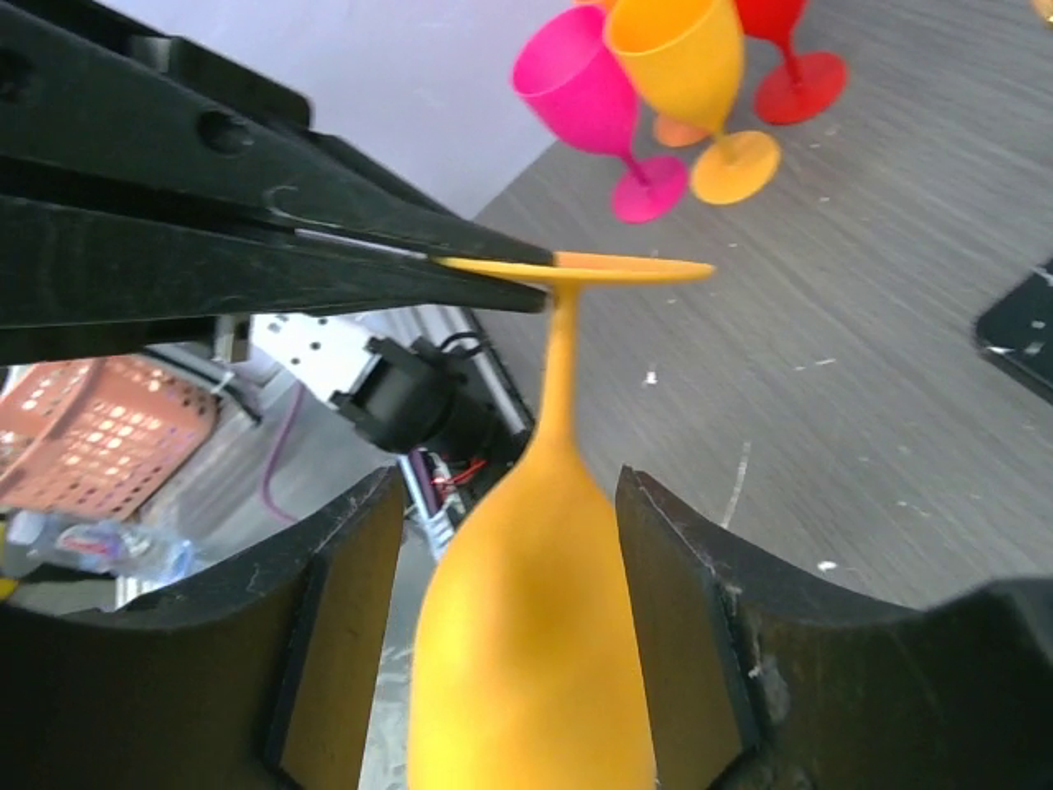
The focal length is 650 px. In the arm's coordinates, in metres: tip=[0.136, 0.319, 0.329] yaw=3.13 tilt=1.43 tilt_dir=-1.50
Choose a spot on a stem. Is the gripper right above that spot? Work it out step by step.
Stem: at (553, 428)
Where the gripper would land: (575, 521)
Error right in the image: about 0.000 m
Error up in the image: about 0.023 m
Image right, in the arm's axes = (cos(yaw), sin(yaw)) = (cos(3.13), sin(3.13)) = (-1.000, 0.012)
Image up, in the arm's axes = (-sin(yaw), cos(yaw)) = (-0.012, -1.000)
Move = error right * image right + error up * image up = 0.000 * (-1.000, 0.012) + 0.023 * (-0.012, -1.000) = (0.000, -0.023) m
Target = tip + move = (0.136, 0.319) + (0.000, -0.023) = (0.136, 0.296) m
Length of the move = sqrt(0.000^2 + (-0.023)^2) = 0.023 m
Lined up (within 0.02 m)? 0.023 >= 0.02, so no
